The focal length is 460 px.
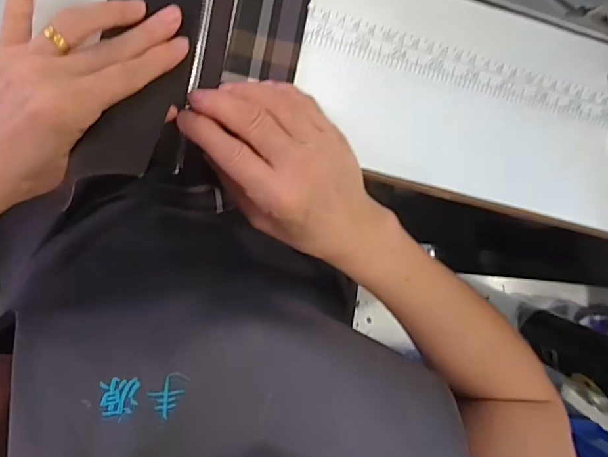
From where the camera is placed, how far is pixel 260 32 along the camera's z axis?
0.276 metres

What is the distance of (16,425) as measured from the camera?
176 mm

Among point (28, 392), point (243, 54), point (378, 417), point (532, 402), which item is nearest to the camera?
point (28, 392)

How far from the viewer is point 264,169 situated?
24.9 centimetres

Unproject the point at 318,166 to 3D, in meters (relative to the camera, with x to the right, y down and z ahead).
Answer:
(0.006, -0.035, 0.262)

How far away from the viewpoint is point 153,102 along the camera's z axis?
0.240 meters

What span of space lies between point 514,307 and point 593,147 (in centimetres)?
35.1

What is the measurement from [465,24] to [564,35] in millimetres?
71

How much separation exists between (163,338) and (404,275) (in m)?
0.165

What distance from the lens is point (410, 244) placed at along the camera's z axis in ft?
1.047

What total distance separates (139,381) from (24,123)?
13.6 centimetres

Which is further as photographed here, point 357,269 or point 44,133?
point 357,269

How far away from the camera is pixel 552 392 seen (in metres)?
0.366

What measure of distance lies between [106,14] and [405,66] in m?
0.183

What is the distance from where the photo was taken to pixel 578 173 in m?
0.350

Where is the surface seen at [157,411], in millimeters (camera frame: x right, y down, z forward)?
(-67, 82, 201)

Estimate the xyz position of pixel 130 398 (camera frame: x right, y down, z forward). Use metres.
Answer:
(-0.078, 0.075, 0.197)

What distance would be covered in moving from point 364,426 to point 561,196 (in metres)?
0.228

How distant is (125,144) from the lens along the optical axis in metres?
0.224

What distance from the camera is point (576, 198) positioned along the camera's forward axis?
0.357m

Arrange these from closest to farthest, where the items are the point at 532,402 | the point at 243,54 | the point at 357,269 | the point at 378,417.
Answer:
1. the point at 378,417
2. the point at 243,54
3. the point at 357,269
4. the point at 532,402

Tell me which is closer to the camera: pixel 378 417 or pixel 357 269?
pixel 378 417

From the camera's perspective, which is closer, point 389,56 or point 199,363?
point 199,363
